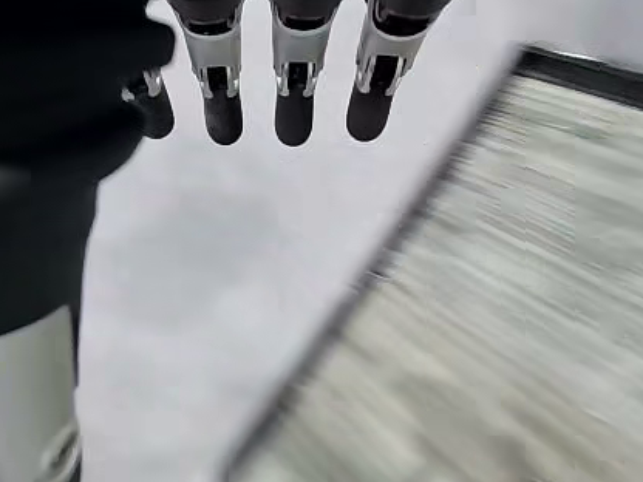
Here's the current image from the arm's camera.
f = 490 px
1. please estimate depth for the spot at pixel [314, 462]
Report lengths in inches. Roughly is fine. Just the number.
27
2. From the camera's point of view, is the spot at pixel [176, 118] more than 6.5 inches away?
Yep.
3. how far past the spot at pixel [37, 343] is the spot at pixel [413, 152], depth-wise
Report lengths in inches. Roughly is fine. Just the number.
25
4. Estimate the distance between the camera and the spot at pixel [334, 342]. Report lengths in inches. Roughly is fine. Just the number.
29
